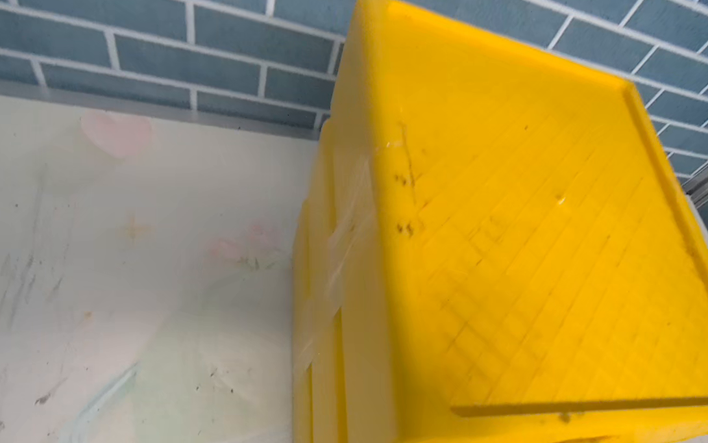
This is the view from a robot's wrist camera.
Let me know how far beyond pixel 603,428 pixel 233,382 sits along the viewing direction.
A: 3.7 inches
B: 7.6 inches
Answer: B
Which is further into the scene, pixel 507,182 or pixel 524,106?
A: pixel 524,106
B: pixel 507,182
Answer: A
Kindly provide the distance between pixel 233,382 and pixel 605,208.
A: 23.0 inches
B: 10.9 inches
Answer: B
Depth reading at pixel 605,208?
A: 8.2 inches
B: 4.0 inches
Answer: A
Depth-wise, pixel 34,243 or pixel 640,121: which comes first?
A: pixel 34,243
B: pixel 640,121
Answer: B
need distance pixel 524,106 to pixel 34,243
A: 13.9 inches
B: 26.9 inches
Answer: A
